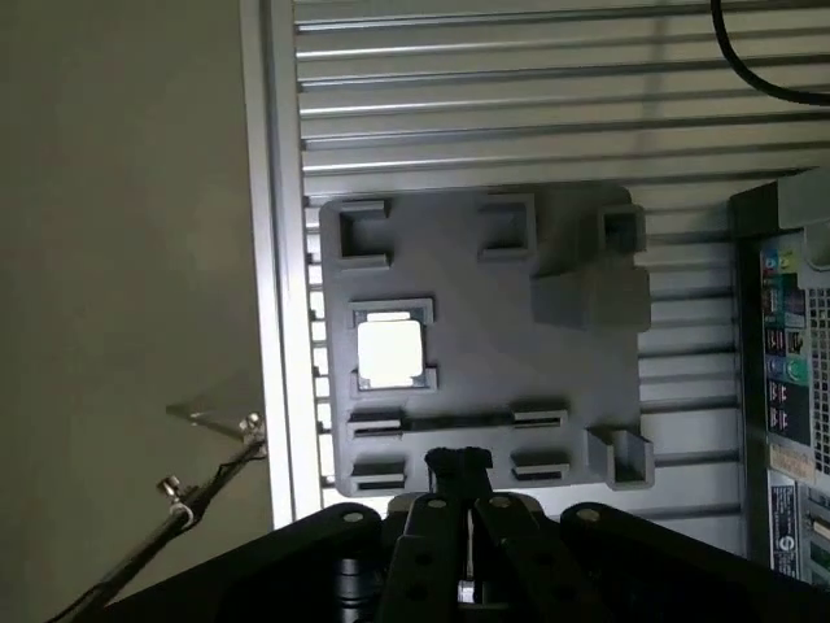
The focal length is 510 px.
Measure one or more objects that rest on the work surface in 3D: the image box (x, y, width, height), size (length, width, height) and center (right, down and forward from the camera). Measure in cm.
gray plastic fixture tray: [320, 184, 334, 312]; [21.2, 20.1, 14.6]; [4.7, 2.0, 28.8] cm

